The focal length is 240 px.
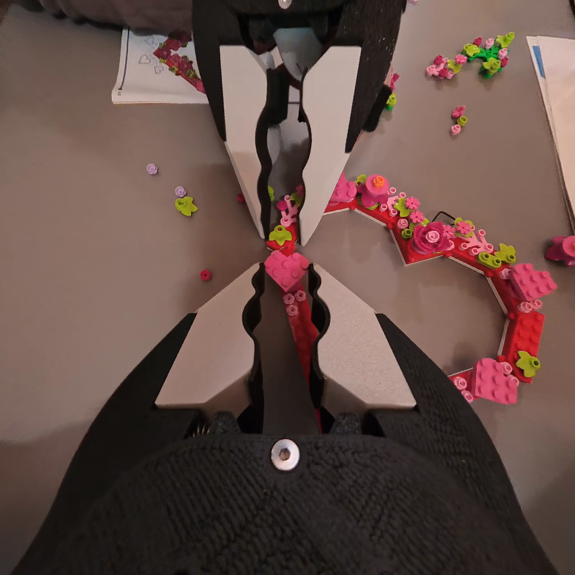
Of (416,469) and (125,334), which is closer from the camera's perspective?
(416,469)

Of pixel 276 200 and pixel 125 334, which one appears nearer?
pixel 125 334

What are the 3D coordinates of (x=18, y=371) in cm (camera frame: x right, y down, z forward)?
(-17.1, 5.3, 15.3)

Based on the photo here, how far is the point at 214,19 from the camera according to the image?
0.112 m

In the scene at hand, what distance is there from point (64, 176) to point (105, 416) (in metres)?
0.217

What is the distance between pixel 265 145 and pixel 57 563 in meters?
0.171

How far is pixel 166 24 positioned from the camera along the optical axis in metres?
0.212

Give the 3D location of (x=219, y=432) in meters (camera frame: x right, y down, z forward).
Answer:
(-0.016, 0.034, 0.057)

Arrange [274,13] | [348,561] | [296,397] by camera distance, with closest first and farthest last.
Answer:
[348,561]
[274,13]
[296,397]

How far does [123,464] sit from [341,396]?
5.4 cm

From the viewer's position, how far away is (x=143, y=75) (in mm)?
216

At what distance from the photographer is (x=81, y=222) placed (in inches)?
7.07

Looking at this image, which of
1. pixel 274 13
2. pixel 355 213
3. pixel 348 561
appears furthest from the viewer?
pixel 355 213

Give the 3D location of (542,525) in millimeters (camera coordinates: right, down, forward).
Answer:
(150, 140, 142)

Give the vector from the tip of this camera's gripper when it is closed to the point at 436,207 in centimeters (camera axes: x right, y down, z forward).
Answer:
(11.9, -5.0, 3.9)

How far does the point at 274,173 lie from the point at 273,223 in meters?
0.045

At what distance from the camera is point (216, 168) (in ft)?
0.639

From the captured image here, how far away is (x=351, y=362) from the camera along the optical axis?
0.075 m

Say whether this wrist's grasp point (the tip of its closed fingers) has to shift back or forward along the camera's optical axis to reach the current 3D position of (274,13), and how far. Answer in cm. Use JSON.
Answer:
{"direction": "back", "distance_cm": 5.0}

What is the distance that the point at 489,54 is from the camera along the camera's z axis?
229mm

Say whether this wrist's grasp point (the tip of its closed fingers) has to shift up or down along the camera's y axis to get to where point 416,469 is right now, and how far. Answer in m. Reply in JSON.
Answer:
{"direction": "down", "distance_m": 0.050}

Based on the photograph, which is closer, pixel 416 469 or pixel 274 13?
pixel 416 469

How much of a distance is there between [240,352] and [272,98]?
0.128 meters

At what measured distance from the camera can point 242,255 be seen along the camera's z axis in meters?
0.178

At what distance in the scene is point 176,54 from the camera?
222 millimetres

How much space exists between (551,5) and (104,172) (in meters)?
0.478

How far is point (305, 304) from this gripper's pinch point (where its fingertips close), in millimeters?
30
